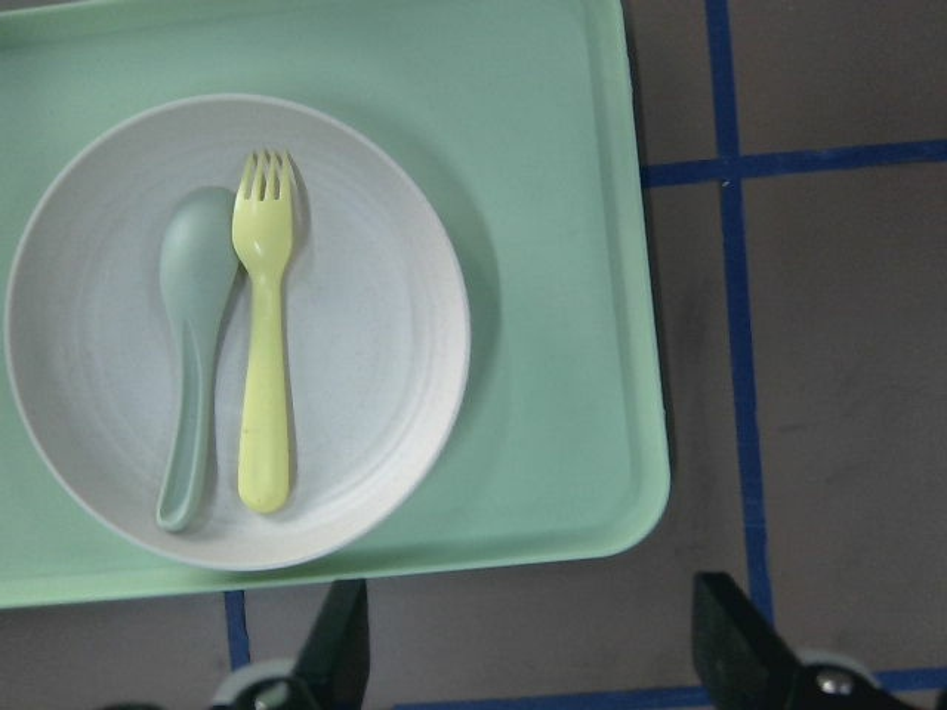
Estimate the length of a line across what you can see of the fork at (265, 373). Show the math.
True size ≈ 16.1 cm
Edges: (265, 151), (265, 514)
Size in the image = 514 − 151 = 363 px
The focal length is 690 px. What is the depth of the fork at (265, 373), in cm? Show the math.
Distance = focal length × true size / size in the image = 690 × 16.1 / 363 = 30.6 cm
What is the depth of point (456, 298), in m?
0.29
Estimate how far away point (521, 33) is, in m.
0.31
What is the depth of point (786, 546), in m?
0.31
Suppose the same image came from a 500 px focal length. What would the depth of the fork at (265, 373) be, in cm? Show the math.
Distance = focal length × true size / size in the image = 500 × 16.1 / 363 = 22.2 cm
